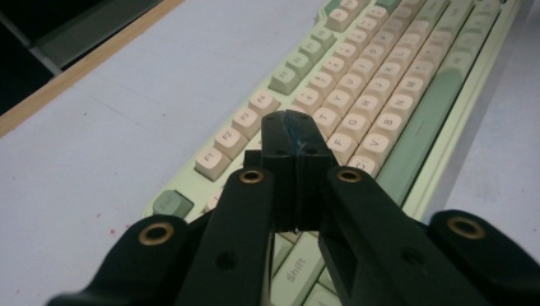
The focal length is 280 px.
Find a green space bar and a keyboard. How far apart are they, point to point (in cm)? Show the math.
Green space bar: at (396, 177), depth ≈ 15.3 cm
Keyboard: at (383, 73), depth ≈ 19.9 cm
Gap in the image plane ≈ 7.2 cm
Depth gap = 19.9 − 15.3 = 4.6 cm
Straight-line distance = √(gap in the image plane² + depth gap²) = √(7.2² + 4.6²) = 8.5 cm
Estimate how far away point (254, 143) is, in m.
0.19
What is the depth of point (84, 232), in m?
0.21
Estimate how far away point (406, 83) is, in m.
0.19
